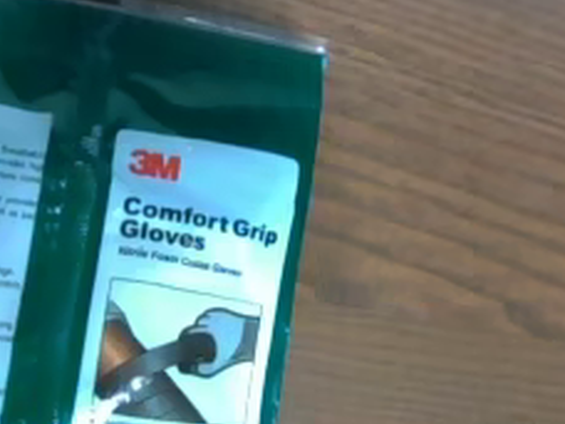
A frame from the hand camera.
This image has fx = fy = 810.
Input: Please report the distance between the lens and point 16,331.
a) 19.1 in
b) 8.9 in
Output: b
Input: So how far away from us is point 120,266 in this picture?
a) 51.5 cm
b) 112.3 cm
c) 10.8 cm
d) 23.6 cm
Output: d
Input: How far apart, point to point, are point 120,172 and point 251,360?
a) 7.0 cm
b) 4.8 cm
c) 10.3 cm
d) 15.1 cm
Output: a
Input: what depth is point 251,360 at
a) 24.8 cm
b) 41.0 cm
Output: a
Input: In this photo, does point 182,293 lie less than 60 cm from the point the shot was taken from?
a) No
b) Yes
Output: b
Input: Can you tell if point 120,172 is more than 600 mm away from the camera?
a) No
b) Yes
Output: a
